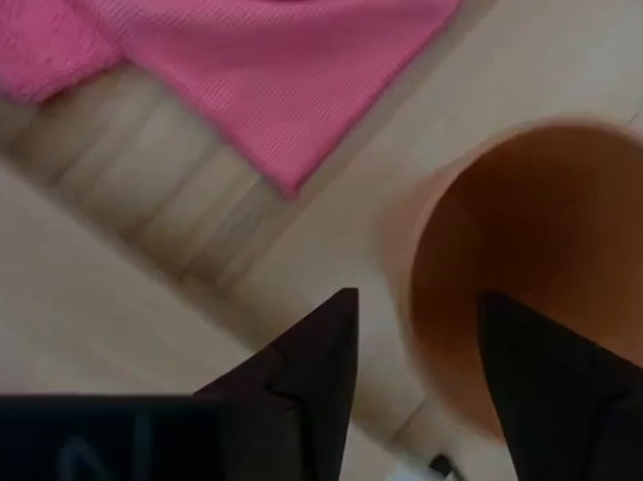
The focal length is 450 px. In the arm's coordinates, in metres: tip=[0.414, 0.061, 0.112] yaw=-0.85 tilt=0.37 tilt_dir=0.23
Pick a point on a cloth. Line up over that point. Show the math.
Cloth: pixel (279, 52)
Where the gripper would land: (357, 267)
Offset right in the image ≈ -0.038 m
Offset up in the image ≈ 0.100 m
Image right, in the arm's axes = (cos(yaw), sin(yaw)) = (cos(-0.85), sin(-0.85)) = (0.660, -0.751)
Image up, in the arm's axes = (-sin(yaw), cos(yaw)) = (0.751, 0.660)
Move = offset right · image right + offset up · image up = -0.038 · (0.660, -0.751) + 0.100 · (0.751, 0.660) = (0.050, 0.095) m
Target = tip + move = (0.414, 0.061) + (0.050, 0.095) = (0.464, 0.156) m
Length of the move = √(0.050² + 0.095²) = 0.107 m
Lined up already (within 0.02 m)? 0.107 ≥ 0.02, so no
